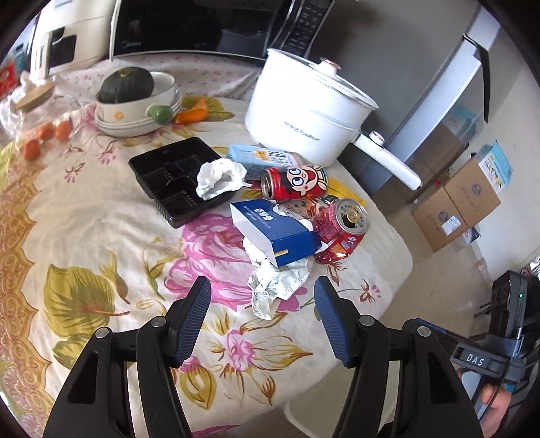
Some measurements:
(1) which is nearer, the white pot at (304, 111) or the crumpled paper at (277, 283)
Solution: the crumpled paper
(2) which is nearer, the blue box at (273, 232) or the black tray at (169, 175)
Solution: the blue box
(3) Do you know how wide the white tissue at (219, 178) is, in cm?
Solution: 5.9 cm
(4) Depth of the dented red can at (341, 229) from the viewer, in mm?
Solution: 211 mm
